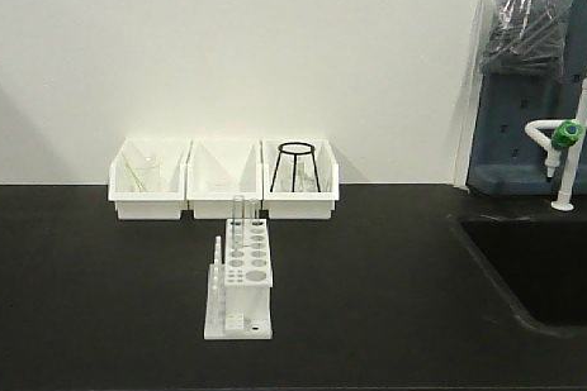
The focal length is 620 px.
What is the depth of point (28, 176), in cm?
149.9
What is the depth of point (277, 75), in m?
1.392
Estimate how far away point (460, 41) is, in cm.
137.4
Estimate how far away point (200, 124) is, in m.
1.445
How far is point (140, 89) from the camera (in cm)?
140.7
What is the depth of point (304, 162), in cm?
143.9
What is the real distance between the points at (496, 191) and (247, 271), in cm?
76.1
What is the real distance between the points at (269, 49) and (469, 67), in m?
0.448
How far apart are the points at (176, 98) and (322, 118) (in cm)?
33.6
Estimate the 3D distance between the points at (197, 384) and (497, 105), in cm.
98.9
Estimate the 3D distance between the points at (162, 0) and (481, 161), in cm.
80.3
